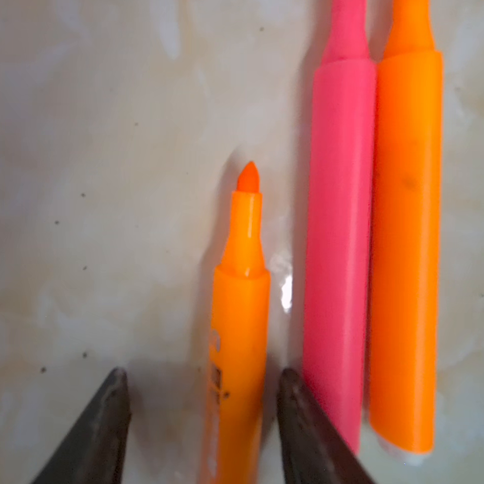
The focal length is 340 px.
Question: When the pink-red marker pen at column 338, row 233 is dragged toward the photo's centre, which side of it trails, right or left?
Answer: Right.

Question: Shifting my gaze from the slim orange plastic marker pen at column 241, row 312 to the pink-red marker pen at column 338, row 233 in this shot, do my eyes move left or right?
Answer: Right.

